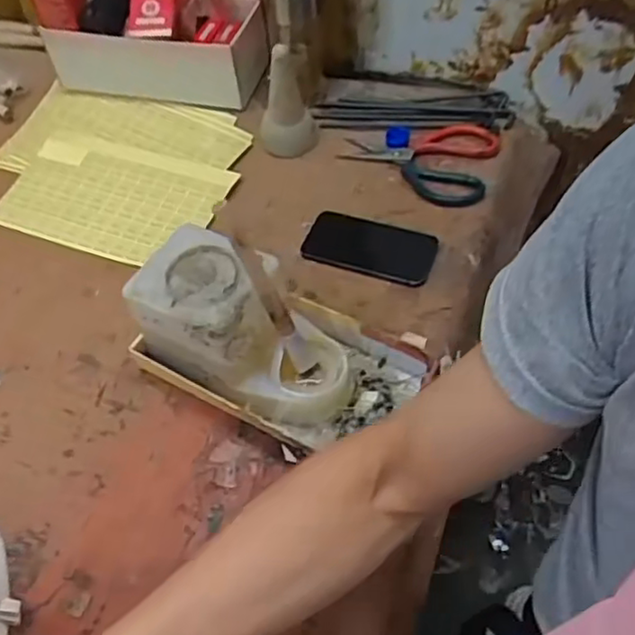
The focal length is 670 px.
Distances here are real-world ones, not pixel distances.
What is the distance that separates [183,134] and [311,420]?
48.1cm

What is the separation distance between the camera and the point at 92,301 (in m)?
0.746

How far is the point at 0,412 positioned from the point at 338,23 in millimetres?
652

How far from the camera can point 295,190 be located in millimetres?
844

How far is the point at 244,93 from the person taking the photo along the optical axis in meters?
0.912

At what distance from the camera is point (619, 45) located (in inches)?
33.04

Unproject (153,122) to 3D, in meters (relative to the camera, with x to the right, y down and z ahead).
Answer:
(-0.228, -0.271, 0.935)

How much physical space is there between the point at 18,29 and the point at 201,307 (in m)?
0.734

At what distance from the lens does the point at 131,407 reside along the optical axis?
66.9 centimetres

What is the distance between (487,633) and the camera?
0.569 metres

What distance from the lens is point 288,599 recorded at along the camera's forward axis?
1.399 feet

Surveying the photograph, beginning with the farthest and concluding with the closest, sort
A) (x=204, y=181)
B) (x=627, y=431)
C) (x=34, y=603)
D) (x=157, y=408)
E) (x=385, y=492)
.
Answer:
(x=204, y=181)
(x=157, y=408)
(x=34, y=603)
(x=385, y=492)
(x=627, y=431)

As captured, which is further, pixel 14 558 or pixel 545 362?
pixel 14 558

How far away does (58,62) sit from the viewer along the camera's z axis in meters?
0.928

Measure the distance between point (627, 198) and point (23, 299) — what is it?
66.0 cm

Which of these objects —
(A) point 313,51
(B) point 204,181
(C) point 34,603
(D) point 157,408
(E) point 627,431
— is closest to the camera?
(E) point 627,431

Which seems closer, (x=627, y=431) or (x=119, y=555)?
(x=627, y=431)

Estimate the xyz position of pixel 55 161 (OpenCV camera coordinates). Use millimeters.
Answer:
(-350, -208, 899)

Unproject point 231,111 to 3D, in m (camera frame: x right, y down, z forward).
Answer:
(-0.119, -0.285, 0.930)

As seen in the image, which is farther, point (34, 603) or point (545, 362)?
point (34, 603)

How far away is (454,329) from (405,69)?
0.497 m

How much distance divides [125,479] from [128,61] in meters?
0.565

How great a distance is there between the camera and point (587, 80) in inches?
35.00
